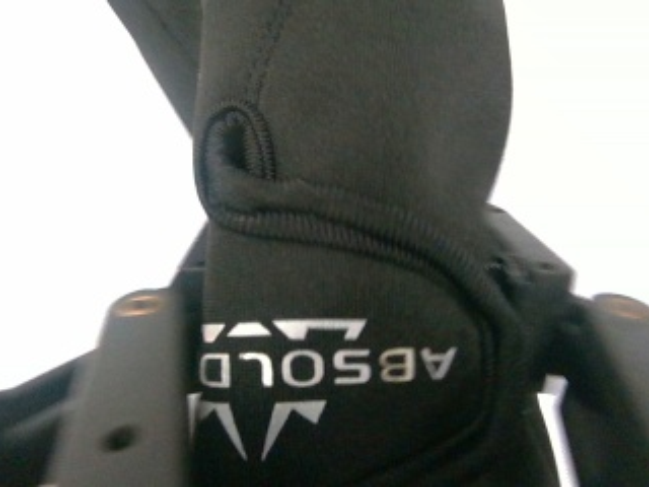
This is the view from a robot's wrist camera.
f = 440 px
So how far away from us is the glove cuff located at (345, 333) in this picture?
6.9cm
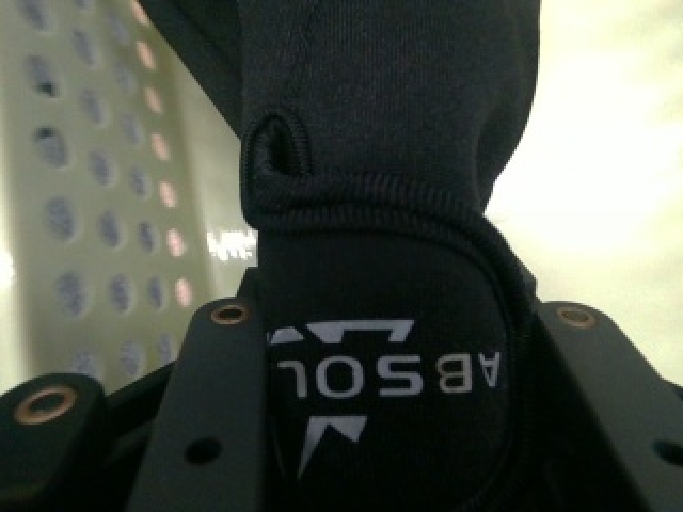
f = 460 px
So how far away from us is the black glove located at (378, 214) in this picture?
6.9cm
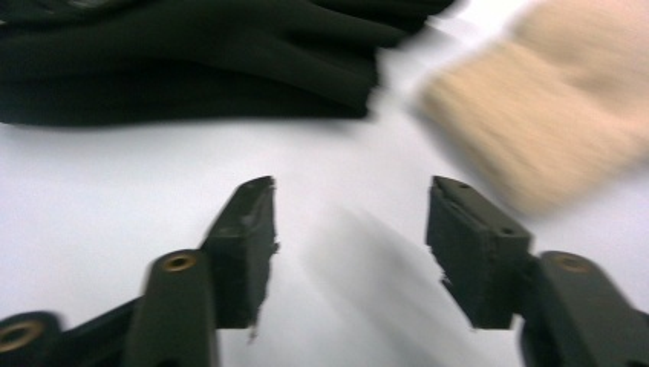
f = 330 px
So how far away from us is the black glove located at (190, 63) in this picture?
14.1cm
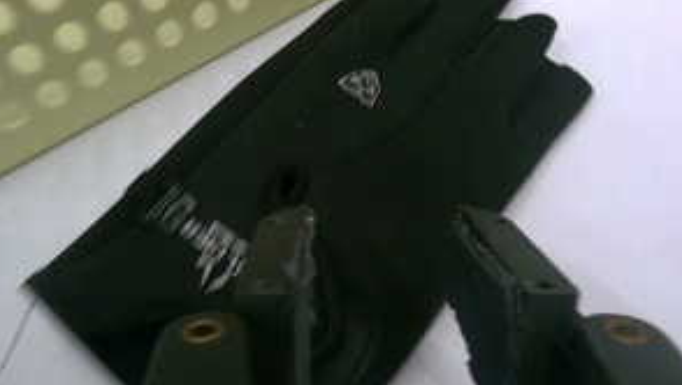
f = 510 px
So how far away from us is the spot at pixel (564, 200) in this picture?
16.5cm
